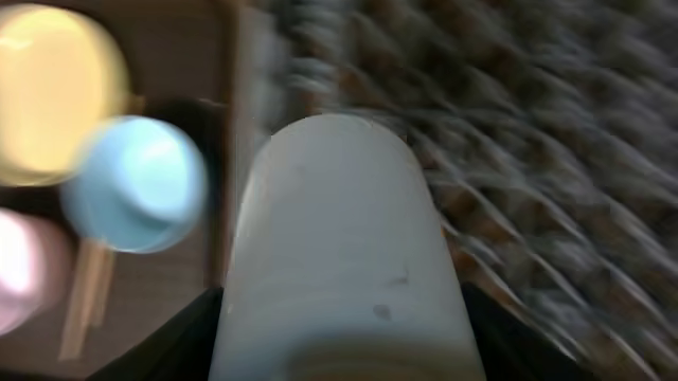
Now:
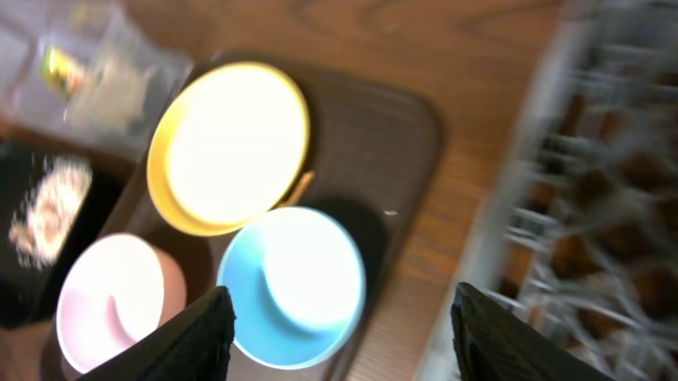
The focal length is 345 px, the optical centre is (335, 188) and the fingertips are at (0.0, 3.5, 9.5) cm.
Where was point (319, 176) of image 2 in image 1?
[148, 96]
